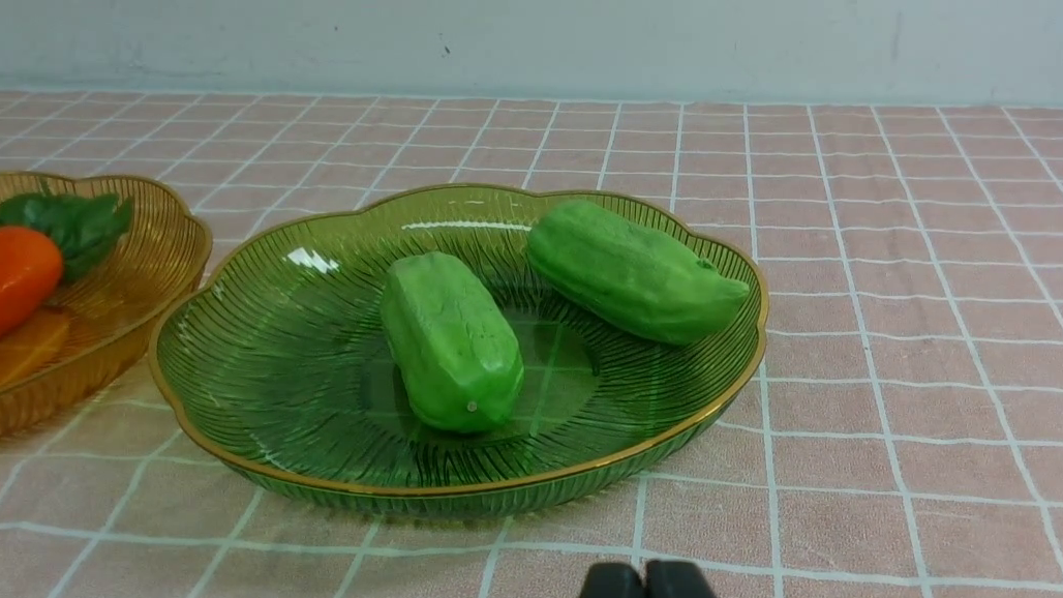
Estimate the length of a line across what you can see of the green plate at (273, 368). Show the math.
Actual size ≈ 23.3 cm
Opposite edges: (155, 334), (756, 368)
Size in the image = √((756 − 155)² + (368 − 334)²) = 602 px
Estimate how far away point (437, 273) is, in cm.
40.2
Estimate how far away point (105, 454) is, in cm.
37.5
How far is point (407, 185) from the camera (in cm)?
59.4
